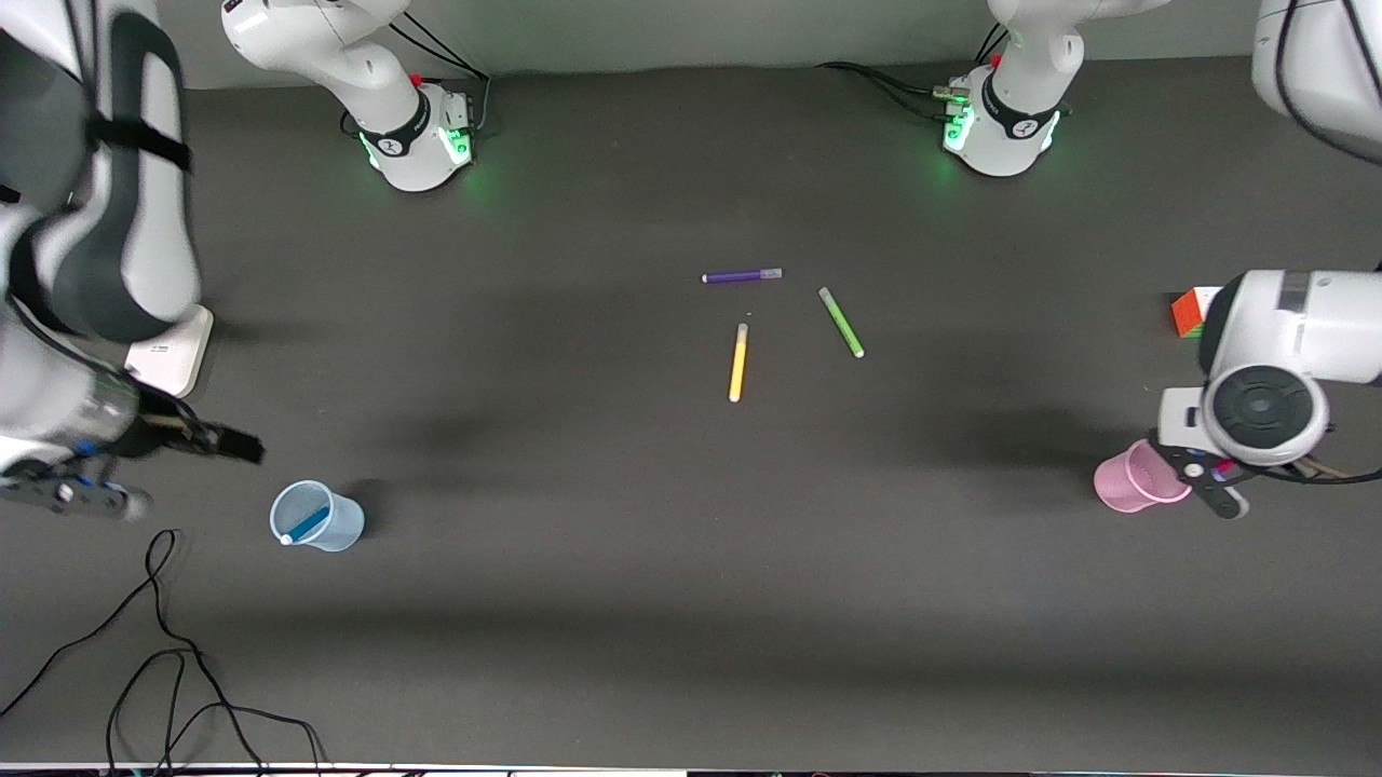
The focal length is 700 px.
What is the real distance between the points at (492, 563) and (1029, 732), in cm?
76.8
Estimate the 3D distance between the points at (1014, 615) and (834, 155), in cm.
80.4
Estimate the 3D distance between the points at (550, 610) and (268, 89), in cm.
115.1
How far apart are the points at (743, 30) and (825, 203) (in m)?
0.355
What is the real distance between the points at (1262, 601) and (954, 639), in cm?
42.3
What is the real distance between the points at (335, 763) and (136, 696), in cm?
31.0
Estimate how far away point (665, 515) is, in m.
1.050
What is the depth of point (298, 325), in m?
1.185
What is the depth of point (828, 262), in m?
1.184
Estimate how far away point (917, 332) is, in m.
1.131
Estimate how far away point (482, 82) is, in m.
1.338
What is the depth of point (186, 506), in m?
1.084
